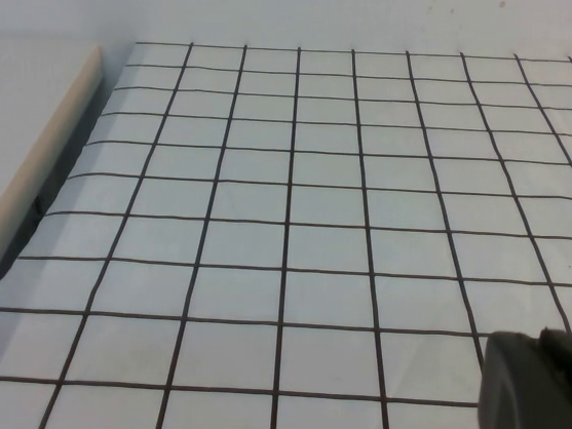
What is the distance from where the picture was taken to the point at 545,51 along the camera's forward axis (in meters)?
0.645

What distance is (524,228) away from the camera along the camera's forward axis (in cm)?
44.1

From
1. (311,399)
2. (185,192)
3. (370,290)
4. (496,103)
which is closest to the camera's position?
(311,399)

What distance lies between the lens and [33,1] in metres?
0.590

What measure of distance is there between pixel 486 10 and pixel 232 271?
0.396 meters

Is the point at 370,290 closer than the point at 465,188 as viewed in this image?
Yes

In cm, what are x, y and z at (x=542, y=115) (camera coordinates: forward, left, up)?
(55.9, -22.9, 8.9)

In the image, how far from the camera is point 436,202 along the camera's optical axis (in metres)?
0.457

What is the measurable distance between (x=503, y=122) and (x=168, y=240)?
315 mm

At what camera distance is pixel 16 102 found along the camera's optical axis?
1.668 feet

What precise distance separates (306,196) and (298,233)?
0.041 metres

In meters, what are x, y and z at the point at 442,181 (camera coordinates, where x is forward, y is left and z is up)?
(0.477, -0.119, 0.026)

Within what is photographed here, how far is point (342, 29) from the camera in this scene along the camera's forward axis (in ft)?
2.033

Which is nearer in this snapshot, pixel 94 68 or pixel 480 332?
pixel 480 332

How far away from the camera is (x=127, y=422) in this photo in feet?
1.025

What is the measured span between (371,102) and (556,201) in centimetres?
18.2

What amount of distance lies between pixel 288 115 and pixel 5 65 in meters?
0.252

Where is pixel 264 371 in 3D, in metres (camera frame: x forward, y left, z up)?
(0.339, 0.012, -0.085)

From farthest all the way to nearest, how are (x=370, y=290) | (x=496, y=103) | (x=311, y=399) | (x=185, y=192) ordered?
(x=496, y=103) > (x=185, y=192) > (x=370, y=290) > (x=311, y=399)

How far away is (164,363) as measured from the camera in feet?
1.111

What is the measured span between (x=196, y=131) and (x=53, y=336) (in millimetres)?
216

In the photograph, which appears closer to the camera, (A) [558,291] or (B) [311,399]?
(B) [311,399]

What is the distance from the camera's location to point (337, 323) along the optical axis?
36.6cm
